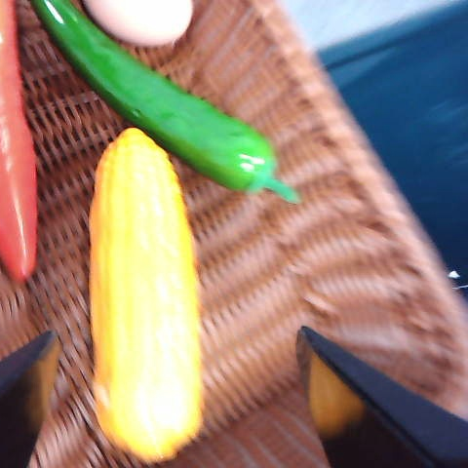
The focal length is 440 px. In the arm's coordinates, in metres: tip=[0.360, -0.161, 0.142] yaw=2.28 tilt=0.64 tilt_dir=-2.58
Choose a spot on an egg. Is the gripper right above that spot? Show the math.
Egg: at (140, 15)
Spot straight below the gripper: (167, 346)
Offset right in the image ≈ -0.012 m
Offset up in the image ≈ 0.166 m
Image right, in the arm's axes = (cos(yaw), sin(yaw)) = (cos(2.28), sin(2.28)) = (-0.651, 0.759)
Image up, in the arm's axes = (-sin(yaw), cos(yaw)) = (-0.759, -0.651)
Move = offset right × image right + offset up × image up = -0.012 × (-0.651, 0.759) + 0.166 × (-0.759, -0.651) = (-0.118, -0.117) m
New position = tip + move = (0.360, -0.161) + (-0.118, -0.117) = (0.242, -0.278) m
Distance to move = √((-0.118)² + (-0.117)²) = 0.166 m
Lined up (within 0.02 m)? 0.166 ≥ 0.02, so no
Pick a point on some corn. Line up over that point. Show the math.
Corn: at (143, 303)
Spot straight below the gripper: (167, 346)
Offset right in the image ≈ -0.009 m
Offset up in the image ≈ 0.017 m
Image right, in the arm's axes = (cos(yaw), sin(yaw)) = (cos(2.28), sin(2.28)) = (-0.651, 0.759)
Image up, in the arm's axes = (-sin(yaw), cos(yaw)) = (-0.759, -0.651)
Move = offset right × image right + offset up × image up = -0.009 × (-0.651, 0.759) + 0.017 × (-0.759, -0.651) = (-0.007, -0.018) m
New position = tip + move = (0.360, -0.161) + (-0.007, -0.018) = (0.353, -0.179) m
Distance to move = √((-0.007)² + (-0.018)²) = 0.019 m
Lined up to begin with (within 0.02 m)? 0.019 < 0.02, so yes
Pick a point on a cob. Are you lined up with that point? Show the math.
Cob: at (172, 391)
Spot straight below the gripper: (167, 346)
Offset right in the image ≈ 0.003 m
Offset up in the image ≈ -0.017 m
Image right, in the arm's axes = (cos(yaw), sin(yaw)) = (cos(2.28), sin(2.28)) = (-0.651, 0.759)
Image up, in the arm's axes = (-sin(yaw), cos(yaw)) = (-0.759, -0.651)
Move = offset right × image right + offset up × image up = 0.003 × (-0.651, 0.759) + (-0.017) × (-0.759, -0.651) = (0.011, 0.013) m
New position = tip + move = (0.360, -0.161) + (0.011, 0.013) = (0.371, -0.148) m
Distance to move = √(0.011² + 0.013²) = 0.017 m
Lined up (within 0.02 m)? 0.017 < 0.02, so yes
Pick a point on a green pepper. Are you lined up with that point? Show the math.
Green pepper: at (163, 108)
Spot straight below the gripper: (167, 346)
Offset right in the image ≈ 0.000 m
Offset up in the image ≈ 0.118 m
Image right, in the arm's axes = (cos(yaw), sin(yaw)) = (cos(2.28), sin(2.28)) = (-0.651, 0.759)
Image up, in the arm's axes = (-sin(yaw), cos(yaw)) = (-0.759, -0.651)
Move = offset right × image right + offset up × image up = 0.000 × (-0.651, 0.759) + 0.118 × (-0.759, -0.651) = (-0.090, -0.077) m
New position = tip + move = (0.360, -0.161) + (-0.090, -0.077) = (0.270, -0.238) m
Distance to move = √((-0.090)² + (-0.077)²) = 0.118 m
Lined up (within 0.02 m)? 0.118 ≥ 0.02, so no
